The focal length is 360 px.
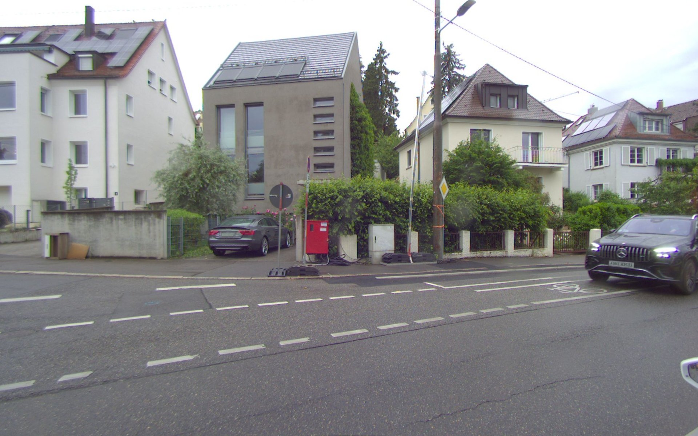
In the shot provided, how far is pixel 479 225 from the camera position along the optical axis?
13786 mm

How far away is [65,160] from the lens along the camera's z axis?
21965 mm

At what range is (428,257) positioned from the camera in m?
11.7

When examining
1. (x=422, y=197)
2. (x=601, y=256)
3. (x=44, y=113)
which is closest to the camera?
(x=601, y=256)

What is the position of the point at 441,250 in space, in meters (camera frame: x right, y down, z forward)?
(3.25, 1.05, 13.01)

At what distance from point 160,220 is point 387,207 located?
739 cm

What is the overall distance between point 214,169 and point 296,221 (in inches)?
226

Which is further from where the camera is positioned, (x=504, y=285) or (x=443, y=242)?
(x=443, y=242)

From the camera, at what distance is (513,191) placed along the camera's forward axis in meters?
15.5

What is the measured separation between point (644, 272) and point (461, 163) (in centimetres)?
1161

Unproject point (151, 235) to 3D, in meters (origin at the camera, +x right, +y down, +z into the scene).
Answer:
(-6.46, 0.48, 11.55)

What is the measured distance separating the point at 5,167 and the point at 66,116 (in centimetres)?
426

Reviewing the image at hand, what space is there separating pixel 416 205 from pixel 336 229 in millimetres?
3084

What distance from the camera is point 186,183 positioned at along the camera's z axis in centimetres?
1465

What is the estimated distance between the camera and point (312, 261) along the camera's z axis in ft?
30.1

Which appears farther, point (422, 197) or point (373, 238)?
point (422, 197)

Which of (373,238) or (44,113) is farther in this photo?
(44,113)

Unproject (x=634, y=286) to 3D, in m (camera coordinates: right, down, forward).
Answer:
(6.58, 1.48, 8.35)

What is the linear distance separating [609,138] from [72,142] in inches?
1610

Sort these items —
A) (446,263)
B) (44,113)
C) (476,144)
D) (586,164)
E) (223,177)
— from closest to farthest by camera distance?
(446,263) → (223,177) → (476,144) → (44,113) → (586,164)

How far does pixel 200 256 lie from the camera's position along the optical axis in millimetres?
11804

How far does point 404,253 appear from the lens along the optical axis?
37.0ft

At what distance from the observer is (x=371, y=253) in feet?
37.2
